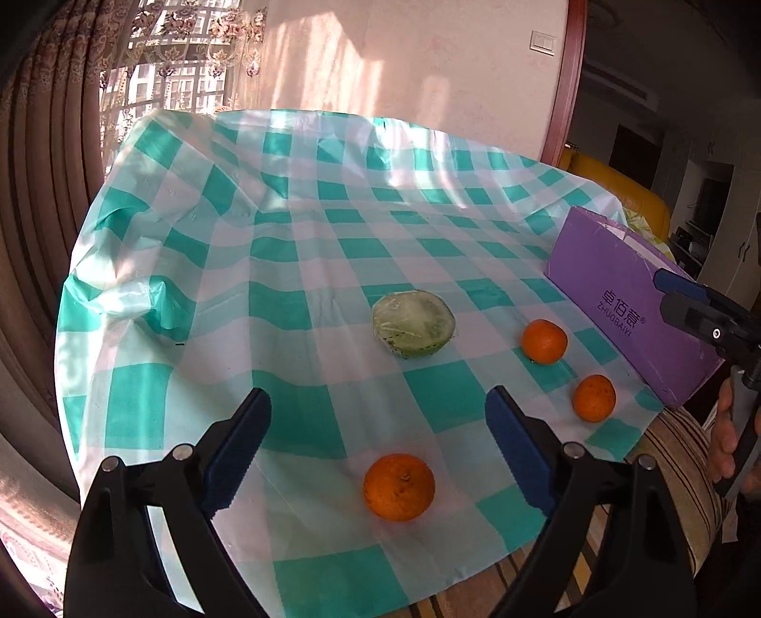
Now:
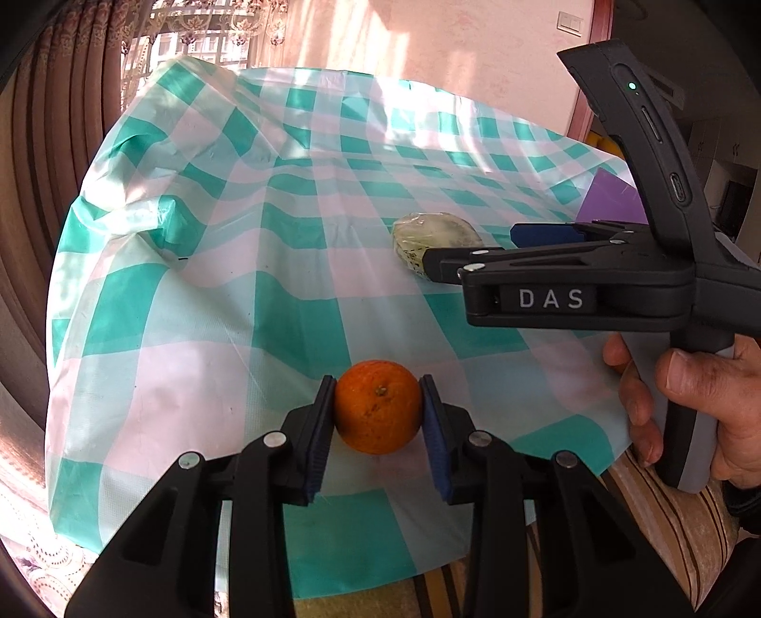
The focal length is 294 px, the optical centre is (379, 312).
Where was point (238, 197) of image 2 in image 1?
[222, 265]
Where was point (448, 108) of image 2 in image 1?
[422, 143]
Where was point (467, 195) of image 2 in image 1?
[443, 243]
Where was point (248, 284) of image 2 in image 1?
[246, 382]
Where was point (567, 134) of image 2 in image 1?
[541, 159]
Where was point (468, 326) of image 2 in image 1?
[441, 400]
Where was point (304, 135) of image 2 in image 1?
[282, 183]
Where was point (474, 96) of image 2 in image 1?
[448, 125]
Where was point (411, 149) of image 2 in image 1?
[387, 191]
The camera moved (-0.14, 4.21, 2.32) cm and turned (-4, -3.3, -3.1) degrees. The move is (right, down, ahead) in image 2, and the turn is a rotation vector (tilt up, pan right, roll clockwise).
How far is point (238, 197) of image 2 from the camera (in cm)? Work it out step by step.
Match in image 1: (222, 265)
Lens distortion: too large to triangulate
Depth by eye ≈ 26.9 cm
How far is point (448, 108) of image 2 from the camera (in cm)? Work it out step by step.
Match in image 1: (422, 143)
Lens distortion: too large to triangulate
Depth by eye ≈ 54.4 cm
